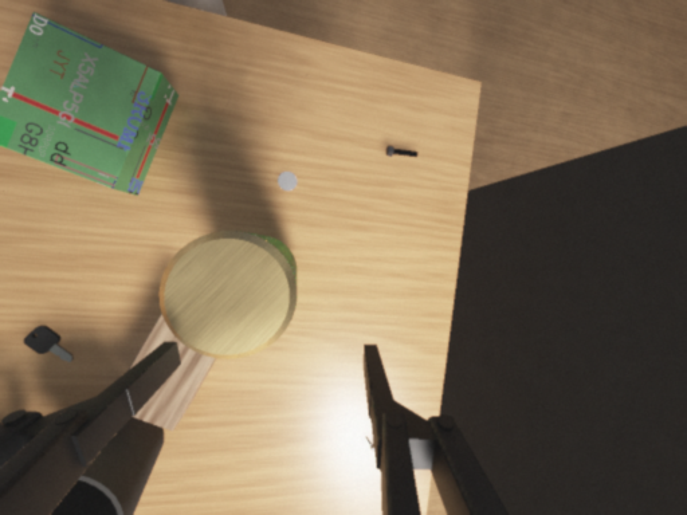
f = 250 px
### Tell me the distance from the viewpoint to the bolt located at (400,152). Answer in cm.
25.5 centimetres

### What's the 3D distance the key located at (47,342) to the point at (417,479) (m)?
0.388 metres

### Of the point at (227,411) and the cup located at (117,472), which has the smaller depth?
The cup located at (117,472)

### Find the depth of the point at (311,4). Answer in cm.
83.3 centimetres

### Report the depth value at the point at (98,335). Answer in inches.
8.8 inches

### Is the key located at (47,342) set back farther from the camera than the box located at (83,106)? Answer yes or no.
Yes

